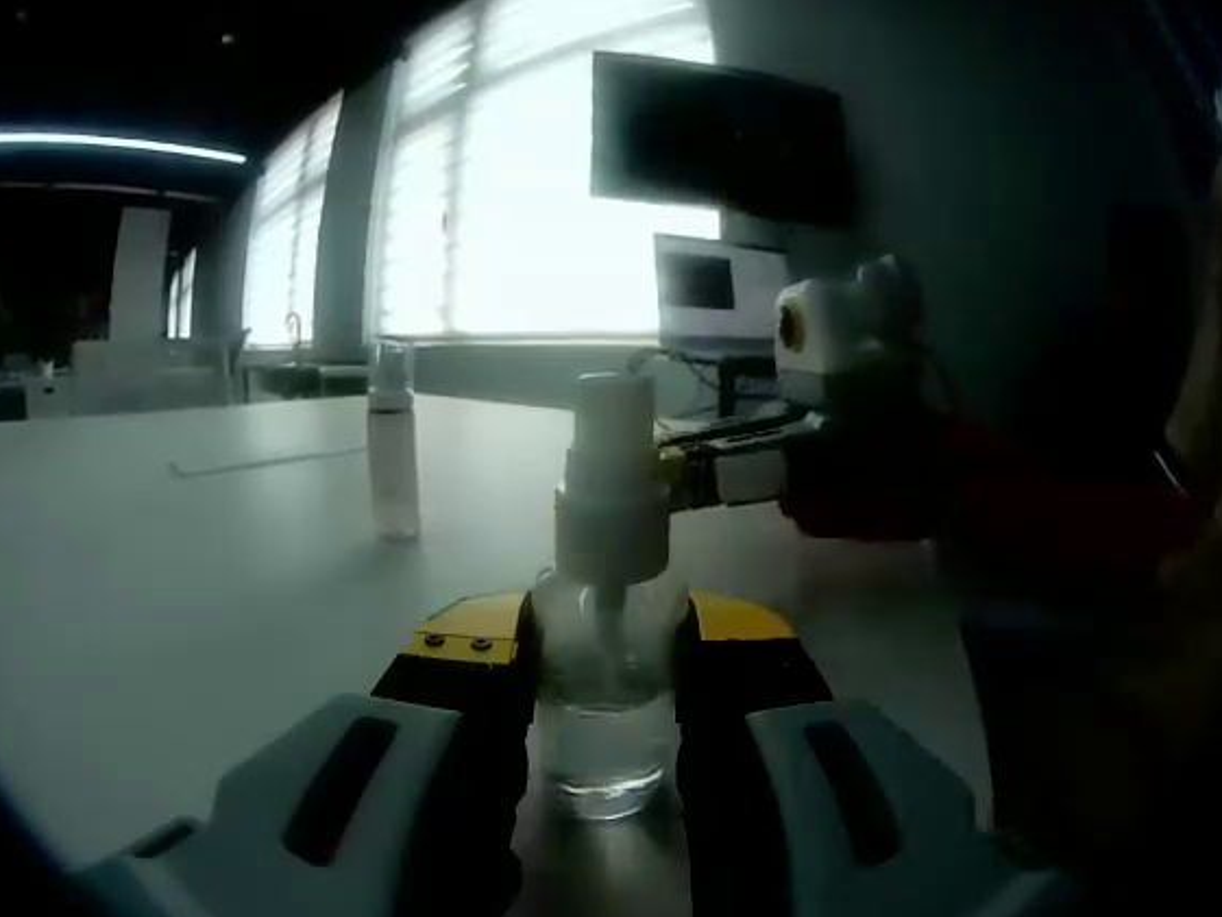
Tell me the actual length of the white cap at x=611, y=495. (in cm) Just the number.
3.9

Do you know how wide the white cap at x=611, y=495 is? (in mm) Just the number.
17

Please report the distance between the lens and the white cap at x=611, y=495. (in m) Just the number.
0.082

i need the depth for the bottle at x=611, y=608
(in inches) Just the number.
3.2

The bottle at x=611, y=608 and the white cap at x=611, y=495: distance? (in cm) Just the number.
2.2

